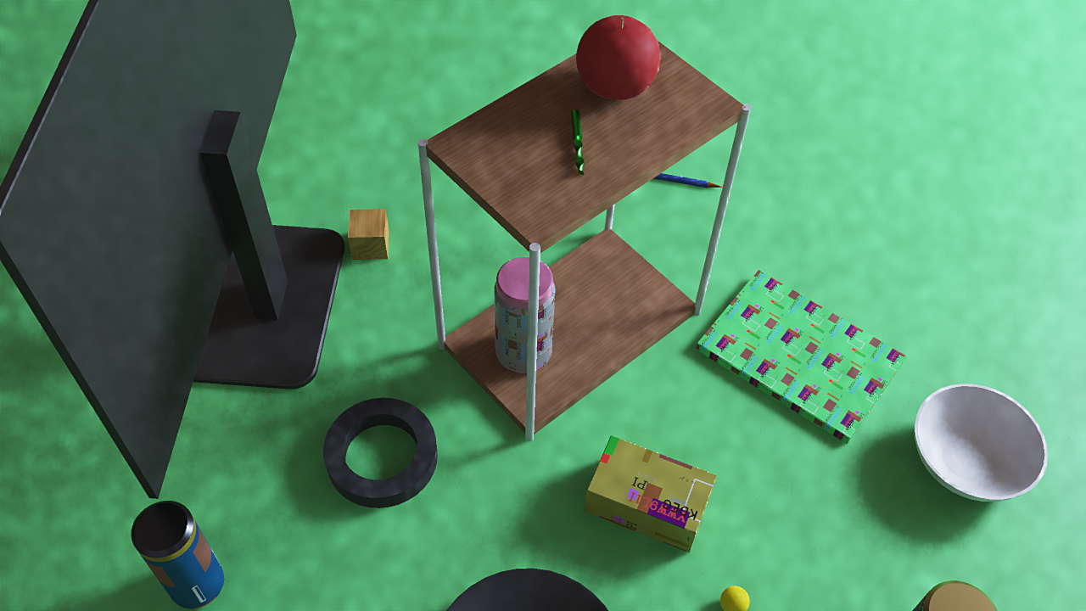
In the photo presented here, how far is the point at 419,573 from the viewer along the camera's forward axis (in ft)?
3.51

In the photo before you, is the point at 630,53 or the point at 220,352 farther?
the point at 220,352

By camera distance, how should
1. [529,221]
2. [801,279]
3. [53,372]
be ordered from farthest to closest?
[801,279] > [53,372] > [529,221]

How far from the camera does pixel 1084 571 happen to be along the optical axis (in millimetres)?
1086

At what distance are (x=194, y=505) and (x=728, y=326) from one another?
60.3 cm

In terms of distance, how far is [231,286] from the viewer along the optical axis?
1250 millimetres

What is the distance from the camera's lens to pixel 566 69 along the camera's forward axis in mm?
1013

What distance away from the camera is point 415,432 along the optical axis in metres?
1.13

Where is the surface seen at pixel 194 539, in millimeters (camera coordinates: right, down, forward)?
(-306, 205, 959)

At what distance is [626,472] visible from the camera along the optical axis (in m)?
1.08

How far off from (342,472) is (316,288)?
0.24m

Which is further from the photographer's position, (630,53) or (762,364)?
(762,364)

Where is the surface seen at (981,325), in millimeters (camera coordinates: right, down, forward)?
(504, 23, 1256)

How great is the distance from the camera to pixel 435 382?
1195 millimetres

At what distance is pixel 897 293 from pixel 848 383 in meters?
0.16

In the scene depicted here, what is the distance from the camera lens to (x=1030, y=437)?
3.728 feet

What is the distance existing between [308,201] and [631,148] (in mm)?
529
